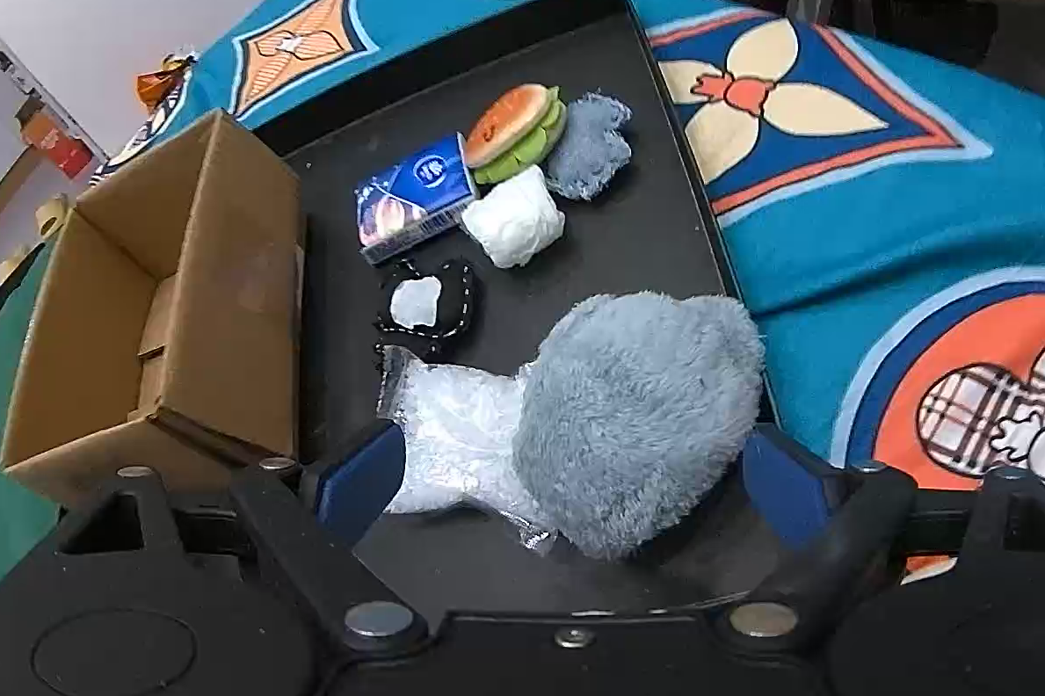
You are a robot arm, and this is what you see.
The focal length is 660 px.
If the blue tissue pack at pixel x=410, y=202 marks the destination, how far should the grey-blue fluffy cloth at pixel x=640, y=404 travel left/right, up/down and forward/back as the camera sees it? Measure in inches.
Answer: left by 4, up by 3, forward by 6
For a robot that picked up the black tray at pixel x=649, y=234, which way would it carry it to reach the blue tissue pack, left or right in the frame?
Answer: left
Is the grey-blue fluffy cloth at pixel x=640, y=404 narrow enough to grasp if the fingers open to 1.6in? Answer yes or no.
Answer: No.
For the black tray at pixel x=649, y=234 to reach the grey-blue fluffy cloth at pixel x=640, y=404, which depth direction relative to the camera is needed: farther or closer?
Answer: closer
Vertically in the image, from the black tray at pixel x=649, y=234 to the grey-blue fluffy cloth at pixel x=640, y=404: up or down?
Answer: down
